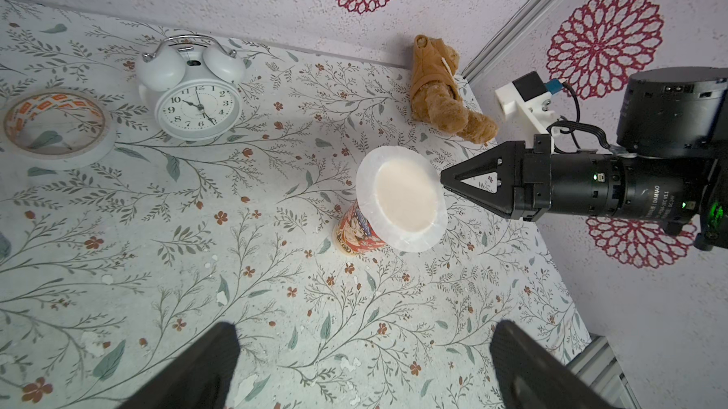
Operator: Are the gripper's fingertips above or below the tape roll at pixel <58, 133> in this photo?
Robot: below
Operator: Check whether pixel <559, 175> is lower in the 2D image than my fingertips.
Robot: no
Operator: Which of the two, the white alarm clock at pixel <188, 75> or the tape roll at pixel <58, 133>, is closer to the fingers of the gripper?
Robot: white alarm clock
